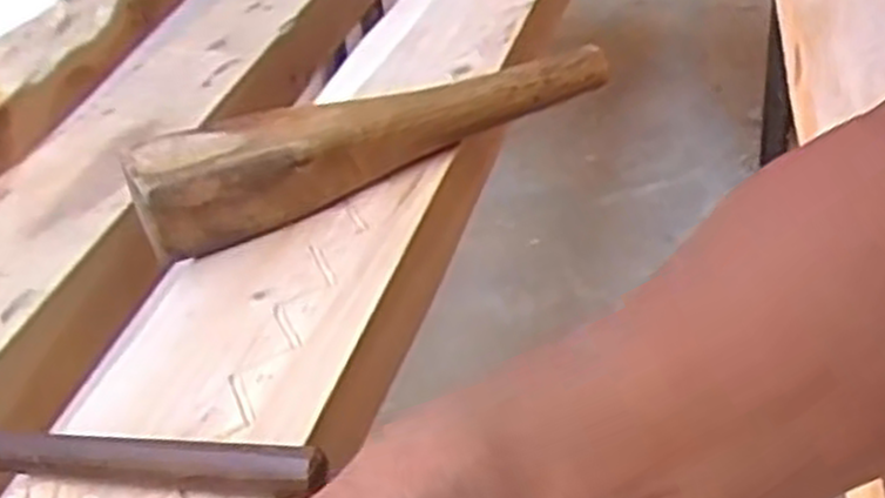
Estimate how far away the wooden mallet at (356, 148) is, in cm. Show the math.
Edge pixels: (130, 195), (608, 76)
Physical span ≈ 27.1 cm
Span in the image = √((608 - 130)² + (195 - 76)²) = 493 px
Focal length ≈ 940 px
Distance = focal length × physical span / span in the image = 940 × 27.1 / 493 = 51.7 cm
